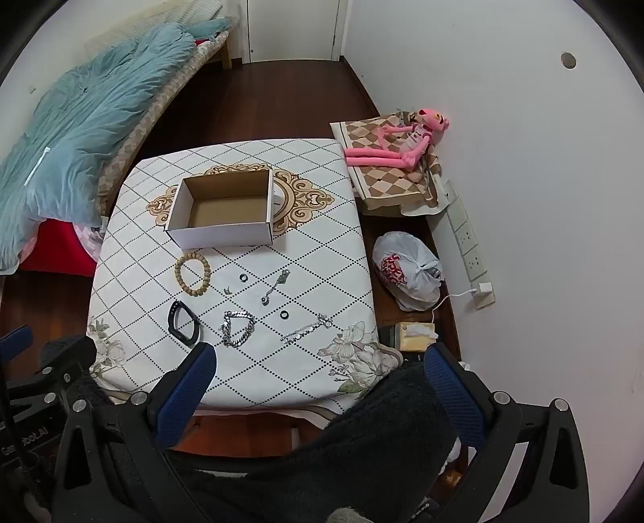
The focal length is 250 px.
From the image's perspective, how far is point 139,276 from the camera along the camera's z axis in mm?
381

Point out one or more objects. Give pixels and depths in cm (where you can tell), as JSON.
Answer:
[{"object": "pink plush toy", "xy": [416, 138], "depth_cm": 74.1}, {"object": "white plastic bag", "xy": [409, 270], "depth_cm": 72.5}, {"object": "small charm", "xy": [228, 290], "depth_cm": 38.9}, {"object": "silver chain bracelet", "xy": [238, 328]}, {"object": "black wristband", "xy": [183, 324], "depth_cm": 36.0}, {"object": "wooden bead bracelet", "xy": [192, 272]}]

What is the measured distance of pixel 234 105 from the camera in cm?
131.8

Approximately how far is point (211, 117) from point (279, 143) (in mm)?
1154

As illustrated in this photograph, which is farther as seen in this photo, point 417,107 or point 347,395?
point 417,107

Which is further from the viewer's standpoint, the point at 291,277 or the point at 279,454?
the point at 279,454

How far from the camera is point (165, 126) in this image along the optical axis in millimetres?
1206

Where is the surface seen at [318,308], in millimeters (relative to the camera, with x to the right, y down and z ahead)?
(-2, 55, 392)

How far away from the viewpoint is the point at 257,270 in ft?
1.342

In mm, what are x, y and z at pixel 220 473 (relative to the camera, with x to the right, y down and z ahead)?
(-164, 331, 285)

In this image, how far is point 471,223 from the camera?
658 mm

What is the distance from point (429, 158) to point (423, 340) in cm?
64.5

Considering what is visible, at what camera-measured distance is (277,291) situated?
1.303 feet

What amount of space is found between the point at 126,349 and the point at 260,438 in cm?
52.8

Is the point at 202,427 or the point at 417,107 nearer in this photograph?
the point at 202,427

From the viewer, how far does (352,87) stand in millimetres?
1536

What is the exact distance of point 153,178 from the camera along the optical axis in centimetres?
47.5

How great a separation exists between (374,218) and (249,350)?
78.0cm
